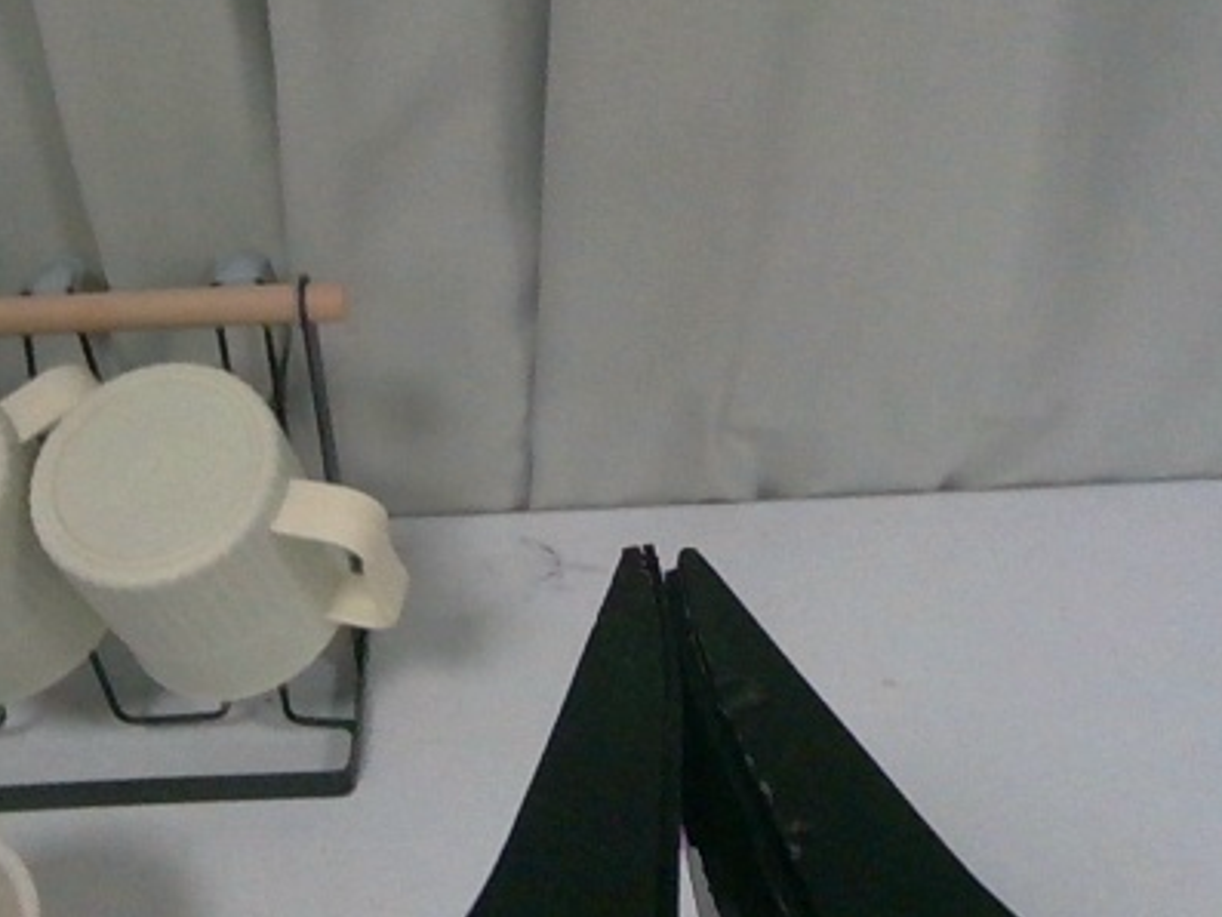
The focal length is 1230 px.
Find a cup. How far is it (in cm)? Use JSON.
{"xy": [226, 561], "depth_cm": 34.3}
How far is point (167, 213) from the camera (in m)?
0.446
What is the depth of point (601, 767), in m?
0.073
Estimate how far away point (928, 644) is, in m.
0.496
